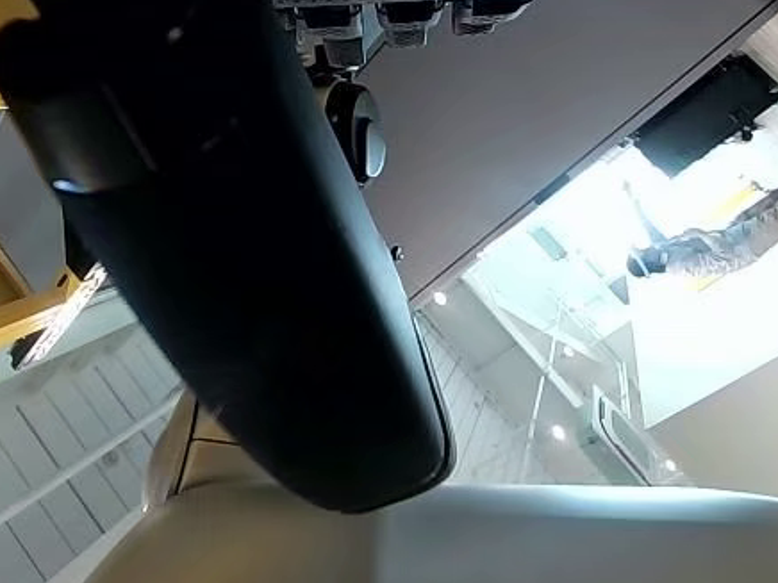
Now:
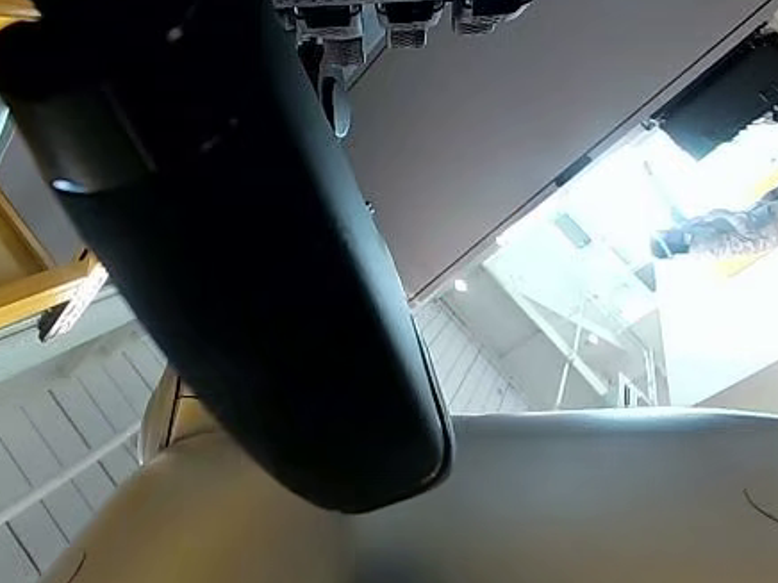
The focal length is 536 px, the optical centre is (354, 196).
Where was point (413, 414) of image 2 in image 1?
on the gripper
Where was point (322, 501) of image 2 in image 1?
on the gripper
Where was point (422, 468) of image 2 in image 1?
on the gripper
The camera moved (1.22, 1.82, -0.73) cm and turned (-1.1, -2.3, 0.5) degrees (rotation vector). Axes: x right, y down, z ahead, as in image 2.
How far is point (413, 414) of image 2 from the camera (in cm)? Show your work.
Same point in image 1: it moves with the camera, so can't triangulate
Depth ≈ 6.7 cm
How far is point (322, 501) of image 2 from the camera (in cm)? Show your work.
Same point in image 1: it moves with the camera, so can't triangulate
Depth ≈ 7.2 cm
